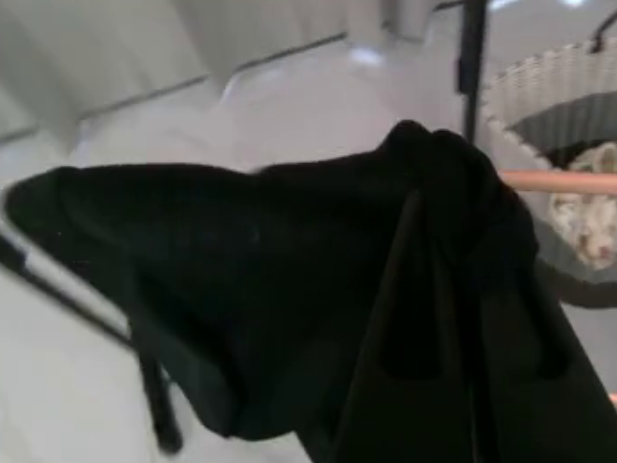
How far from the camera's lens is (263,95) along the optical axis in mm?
1544

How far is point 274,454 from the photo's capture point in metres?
1.122

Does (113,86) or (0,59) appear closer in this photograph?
(0,59)

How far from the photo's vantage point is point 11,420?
124.6cm

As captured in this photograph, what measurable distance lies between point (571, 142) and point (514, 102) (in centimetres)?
22.9

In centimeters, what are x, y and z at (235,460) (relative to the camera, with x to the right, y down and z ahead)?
(-13.1, 43.0, 113.5)

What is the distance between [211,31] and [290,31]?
0.208 metres

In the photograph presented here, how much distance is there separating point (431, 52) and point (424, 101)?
0.169 m

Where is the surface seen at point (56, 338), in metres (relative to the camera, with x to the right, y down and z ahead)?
(-0.517, 0.223, 1.313)

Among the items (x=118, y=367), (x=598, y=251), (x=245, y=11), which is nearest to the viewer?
(x=598, y=251)

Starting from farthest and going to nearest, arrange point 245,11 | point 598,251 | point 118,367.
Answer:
point 245,11
point 118,367
point 598,251

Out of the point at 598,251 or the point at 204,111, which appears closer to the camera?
the point at 598,251

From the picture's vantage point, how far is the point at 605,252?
0.788 metres

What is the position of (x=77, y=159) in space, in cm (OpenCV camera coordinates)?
(-55.7, -17.8, 152.4)

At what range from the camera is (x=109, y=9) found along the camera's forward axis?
1362 millimetres

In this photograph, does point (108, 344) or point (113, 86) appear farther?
point (113, 86)

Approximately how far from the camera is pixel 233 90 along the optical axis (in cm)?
156.9

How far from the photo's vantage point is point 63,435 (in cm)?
121.5

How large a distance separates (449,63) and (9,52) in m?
1.025

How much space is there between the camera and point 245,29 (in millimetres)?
1502

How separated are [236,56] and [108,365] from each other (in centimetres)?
81.7

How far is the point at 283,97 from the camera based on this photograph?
1.532 meters

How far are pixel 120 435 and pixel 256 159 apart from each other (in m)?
0.665
